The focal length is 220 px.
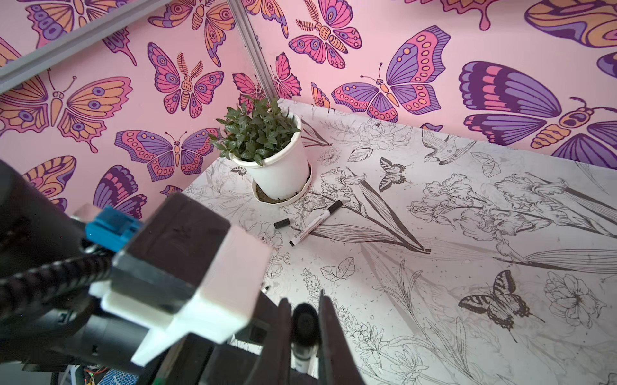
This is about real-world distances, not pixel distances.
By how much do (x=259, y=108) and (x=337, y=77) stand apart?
0.315 metres

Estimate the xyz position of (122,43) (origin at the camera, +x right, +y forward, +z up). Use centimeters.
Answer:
(-43.8, 52.9, 32.9)

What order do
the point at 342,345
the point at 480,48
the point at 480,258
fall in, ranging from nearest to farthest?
1. the point at 342,345
2. the point at 480,258
3. the point at 480,48

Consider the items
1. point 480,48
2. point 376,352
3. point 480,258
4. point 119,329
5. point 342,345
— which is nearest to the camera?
point 342,345

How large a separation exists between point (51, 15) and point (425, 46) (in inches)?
29.95

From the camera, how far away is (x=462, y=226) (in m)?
0.380

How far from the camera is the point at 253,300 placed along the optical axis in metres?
0.076

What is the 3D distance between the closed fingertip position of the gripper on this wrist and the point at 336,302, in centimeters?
31.1

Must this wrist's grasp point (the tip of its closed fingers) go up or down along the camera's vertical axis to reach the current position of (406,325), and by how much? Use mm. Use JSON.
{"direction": "down", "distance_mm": 142}

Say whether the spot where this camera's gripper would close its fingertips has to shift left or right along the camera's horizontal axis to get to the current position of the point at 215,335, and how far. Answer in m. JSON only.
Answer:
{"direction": "left", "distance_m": 0.029}

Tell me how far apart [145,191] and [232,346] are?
2.347ft

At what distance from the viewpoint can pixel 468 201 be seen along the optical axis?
1.319 ft

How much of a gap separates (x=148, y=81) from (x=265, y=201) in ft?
1.471

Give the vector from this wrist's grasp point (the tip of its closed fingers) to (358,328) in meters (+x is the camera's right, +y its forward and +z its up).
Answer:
(0.088, 0.243, -0.155)

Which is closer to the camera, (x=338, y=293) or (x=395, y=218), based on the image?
(x=338, y=293)

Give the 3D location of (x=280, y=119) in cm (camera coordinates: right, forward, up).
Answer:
(-4.4, 43.8, 12.9)

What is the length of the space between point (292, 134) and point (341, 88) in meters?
0.283

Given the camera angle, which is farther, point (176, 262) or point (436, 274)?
point (436, 274)

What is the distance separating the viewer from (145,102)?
23.59 inches

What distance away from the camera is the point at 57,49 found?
0.445 m

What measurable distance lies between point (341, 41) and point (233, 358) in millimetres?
623

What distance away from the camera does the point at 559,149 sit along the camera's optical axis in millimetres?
404

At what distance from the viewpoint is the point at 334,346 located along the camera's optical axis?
0.219ft

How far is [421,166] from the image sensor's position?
1.558 ft

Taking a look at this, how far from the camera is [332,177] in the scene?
1.746 ft

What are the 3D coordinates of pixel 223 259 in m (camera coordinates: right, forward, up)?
(-0.028, 0.077, -0.024)

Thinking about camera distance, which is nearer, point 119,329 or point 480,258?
point 119,329
